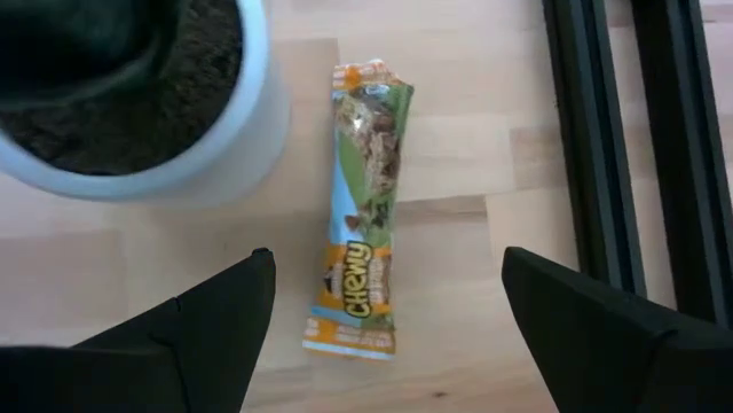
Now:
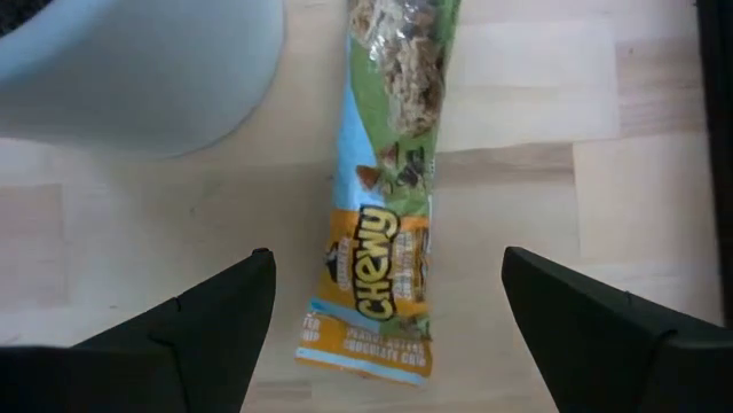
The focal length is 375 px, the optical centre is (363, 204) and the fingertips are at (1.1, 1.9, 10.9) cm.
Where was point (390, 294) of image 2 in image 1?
[368, 299]
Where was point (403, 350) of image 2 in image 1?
[376, 338]
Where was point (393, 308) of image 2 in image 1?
[370, 308]
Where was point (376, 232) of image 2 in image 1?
[358, 258]
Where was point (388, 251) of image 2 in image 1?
[366, 271]
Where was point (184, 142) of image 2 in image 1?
[220, 201]
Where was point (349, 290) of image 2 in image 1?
[340, 298]
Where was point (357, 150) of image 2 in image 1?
[344, 205]
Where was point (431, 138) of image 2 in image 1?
[392, 195]
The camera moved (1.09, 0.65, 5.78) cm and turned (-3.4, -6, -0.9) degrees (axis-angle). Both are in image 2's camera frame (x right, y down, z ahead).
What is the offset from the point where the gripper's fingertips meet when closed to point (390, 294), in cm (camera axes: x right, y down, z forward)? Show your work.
Same point in image 1: (368, 299)
Lens distortion: small
With the camera's turn undone = (368, 299) rotated by (3.4, 6, 0.9) degrees = (406, 277)
Shift in y = 277 - 294 = -17 px
Pixels from centre = 277 - 204 = 73 px
Depth = (focal length · move down - pixels from centre · move ahead) / shift = (375 · 0.65 - 73 · 5.78) / (-17) = (243.75 - 421.94) / (-17) = -178.19 / (-17) = 10.5 cm
Right of the camera = (x - centre x) · depth / focal length = (390 - 363) · 10.5 / 375 = 0.8 cm
Down from the camera = (y - centre y) · depth / focal length = (294 - 204) · 10.5 / 375 = 2.5 cm
From the fingertips = (right, down, depth) - fingertips = (0.8, 2.5, 10.5) - (1.1, 1.9, 10.9) = (-0.3, 0.6, -0.4) cm
Between the fingers? yes
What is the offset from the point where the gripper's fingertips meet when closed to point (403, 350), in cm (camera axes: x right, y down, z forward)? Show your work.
Same point in image 1: (376, 338)
Lens distortion: small
With the camera's turn undone = (376, 338) rotated by (3.4, 6, 0.9) degrees = (413, 315)
Shift in y = 315 - 350 = -35 px
Pixels from centre = 315 - 204 = 111 px
Depth = (focal length · move down - pixels from centre · move ahead) / shift = (375 · 0.65 - 111 · 5.78) / (-35) = (243.75 - 641.58) / (-35) = -397.83 / (-35) = 11.4 cm
Right of the camera = (x - centre x) · depth / focal length = (403 - 363) · 11.4 / 375 = 1.2 cm
Down from the camera = (y - centre y) · depth / focal length = (350 - 204) · 11.4 / 375 = 4.4 cm
From the fingertips = (right, down, depth) - fingertips = (1.2, 4.4, 11.4) - (1.1, 1.9, 10.9) = (0.1, 2.5, 0.5) cm
Between the fingers? no
